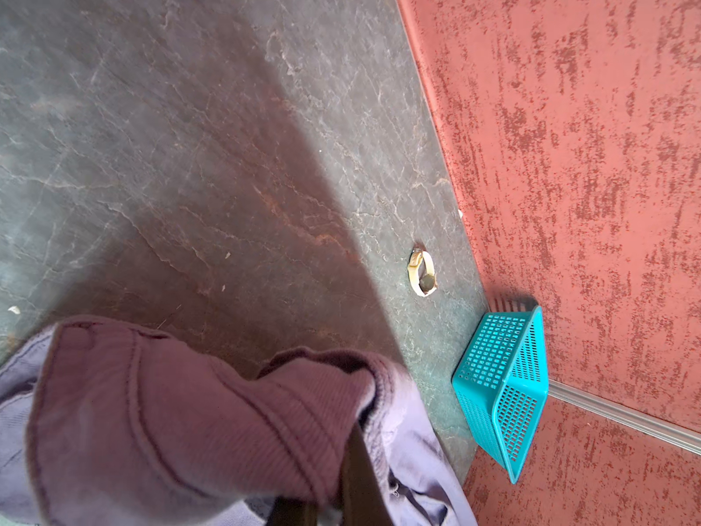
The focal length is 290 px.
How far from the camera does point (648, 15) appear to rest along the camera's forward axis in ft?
1.007

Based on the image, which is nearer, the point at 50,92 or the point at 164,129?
the point at 50,92

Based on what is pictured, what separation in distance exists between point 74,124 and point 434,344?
579 mm

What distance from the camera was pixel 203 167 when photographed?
9.58 inches

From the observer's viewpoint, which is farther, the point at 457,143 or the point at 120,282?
the point at 457,143

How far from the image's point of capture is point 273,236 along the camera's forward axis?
301mm

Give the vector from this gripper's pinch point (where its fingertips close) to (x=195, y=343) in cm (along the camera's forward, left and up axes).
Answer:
(16.4, 13.3, -1.8)

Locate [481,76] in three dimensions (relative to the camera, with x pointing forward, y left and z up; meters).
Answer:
(0.422, -0.178, 0.241)

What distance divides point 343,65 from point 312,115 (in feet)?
0.237

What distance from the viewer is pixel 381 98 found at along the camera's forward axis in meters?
0.389

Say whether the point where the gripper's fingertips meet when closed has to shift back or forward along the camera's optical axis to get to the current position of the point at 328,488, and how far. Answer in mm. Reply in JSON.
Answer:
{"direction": "back", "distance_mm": 26}

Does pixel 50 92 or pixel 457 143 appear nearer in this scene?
pixel 50 92

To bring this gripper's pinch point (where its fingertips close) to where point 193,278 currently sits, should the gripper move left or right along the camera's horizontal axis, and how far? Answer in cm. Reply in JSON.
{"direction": "left", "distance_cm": 13.0}

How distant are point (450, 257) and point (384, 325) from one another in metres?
0.210

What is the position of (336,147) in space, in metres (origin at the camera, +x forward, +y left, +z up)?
(0.345, 0.017, 0.126)

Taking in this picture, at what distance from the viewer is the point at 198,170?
0.240 m

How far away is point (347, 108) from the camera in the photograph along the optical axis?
35.0 centimetres

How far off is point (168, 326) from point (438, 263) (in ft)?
1.460

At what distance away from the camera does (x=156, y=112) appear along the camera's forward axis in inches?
8.41

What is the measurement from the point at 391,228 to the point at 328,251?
12.6 centimetres

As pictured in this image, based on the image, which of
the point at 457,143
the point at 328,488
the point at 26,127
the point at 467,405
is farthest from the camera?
the point at 467,405

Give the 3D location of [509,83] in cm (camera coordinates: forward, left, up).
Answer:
(40.9, -20.9, 22.3)

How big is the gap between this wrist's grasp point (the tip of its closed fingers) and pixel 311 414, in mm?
16

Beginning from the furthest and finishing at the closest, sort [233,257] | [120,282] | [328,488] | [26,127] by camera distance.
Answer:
[233,257]
[120,282]
[26,127]
[328,488]

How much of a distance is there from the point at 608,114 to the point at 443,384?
0.493m

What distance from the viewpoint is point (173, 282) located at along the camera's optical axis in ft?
0.781

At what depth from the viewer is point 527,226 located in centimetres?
55.8
